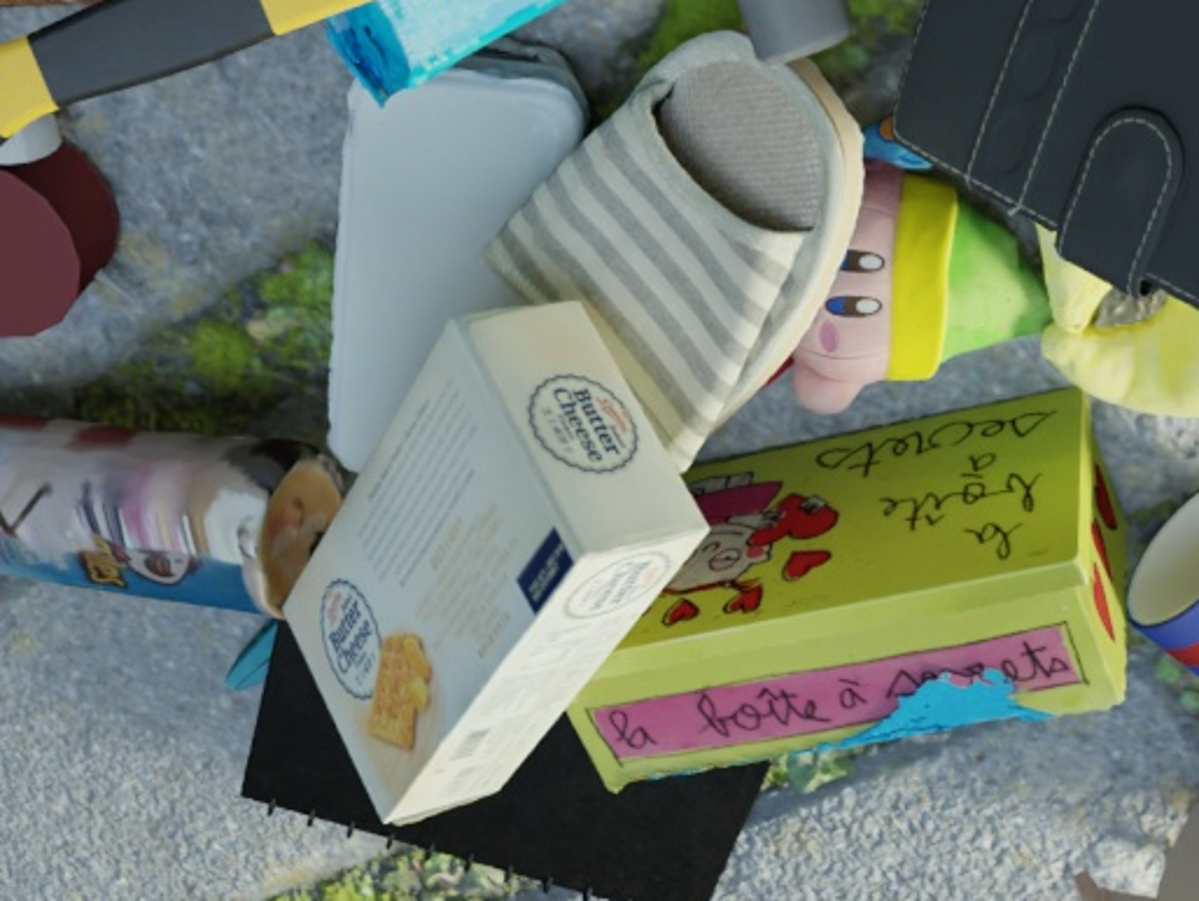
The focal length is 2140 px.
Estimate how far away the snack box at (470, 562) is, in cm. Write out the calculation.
Edge pixels: (622, 370), (334, 727)
True size ≈ 17.2 cm
Apparent size = √((622 − 334)² + (727 − 370)²) = 459 px
Distance from the camera = focal length × true size / apparent size = 2140 × 17.2 / 459 = 80.2 cm
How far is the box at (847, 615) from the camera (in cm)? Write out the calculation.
Edge pixels: (567, 714), (1128, 626)
True size ≈ 22.8 cm
Apparent size = √((1128 − 567)² + (714 − 626)²) = 568 px
Distance from the camera = focal length × true size / apparent size = 2140 × 22.8 / 568 = 85.9 cm
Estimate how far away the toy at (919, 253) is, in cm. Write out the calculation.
Edge pixels: (902, 148), (816, 413)
True size ≈ 10.5 cm
Apparent size = √((902 − 816)² + (413 − 148)²) = 279 px
Distance from the camera = focal length × true size / apparent size = 2140 × 10.5 / 279 = 80.5 cm
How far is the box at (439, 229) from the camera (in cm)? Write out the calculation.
Edge pixels: (542, 46), (352, 472)
True size ≈ 18.9 cm
Apparent size = √((542 − 352)² + (472 − 46)²) = 466 px
Distance from the camera = focal length × true size / apparent size = 2140 × 18.9 / 466 = 86.8 cm
